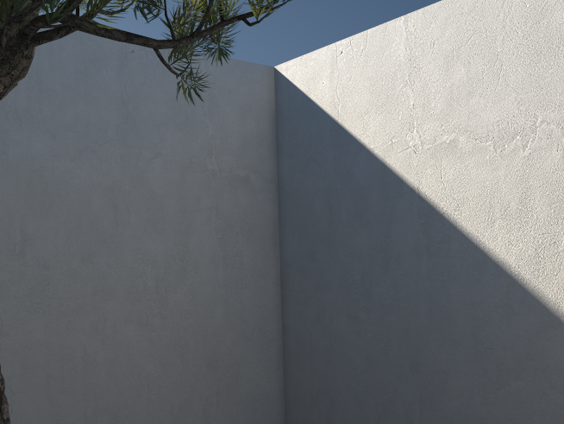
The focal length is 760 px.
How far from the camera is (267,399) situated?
17.6ft

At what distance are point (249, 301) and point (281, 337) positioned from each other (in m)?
0.39

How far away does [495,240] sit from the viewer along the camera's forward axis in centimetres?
418

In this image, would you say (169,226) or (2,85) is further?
(169,226)

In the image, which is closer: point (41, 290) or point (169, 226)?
point (41, 290)

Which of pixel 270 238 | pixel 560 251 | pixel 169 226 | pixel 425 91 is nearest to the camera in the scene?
pixel 560 251

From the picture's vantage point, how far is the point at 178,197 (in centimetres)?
507

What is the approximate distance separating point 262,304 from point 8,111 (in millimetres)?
2150

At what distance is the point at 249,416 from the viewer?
17.3 ft

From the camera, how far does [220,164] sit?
5321mm

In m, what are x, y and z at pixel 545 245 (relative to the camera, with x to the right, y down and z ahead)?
(1.35, 0.18, 3.95)

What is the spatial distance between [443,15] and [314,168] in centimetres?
134

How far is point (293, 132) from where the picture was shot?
5.52 m

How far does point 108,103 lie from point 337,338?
2120mm

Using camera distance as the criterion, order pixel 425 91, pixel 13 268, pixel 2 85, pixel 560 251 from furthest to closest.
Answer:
pixel 425 91 > pixel 13 268 > pixel 560 251 > pixel 2 85

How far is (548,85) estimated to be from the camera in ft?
13.1

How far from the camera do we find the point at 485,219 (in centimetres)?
424

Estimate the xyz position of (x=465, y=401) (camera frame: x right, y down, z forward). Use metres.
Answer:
(1.04, 1.07, 4.27)

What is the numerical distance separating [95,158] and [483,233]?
2351mm

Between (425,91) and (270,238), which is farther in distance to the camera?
(270,238)

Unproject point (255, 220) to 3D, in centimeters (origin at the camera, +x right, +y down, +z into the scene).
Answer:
(-19, 6, 547)

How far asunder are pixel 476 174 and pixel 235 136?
1.83 m

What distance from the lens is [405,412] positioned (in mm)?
4592
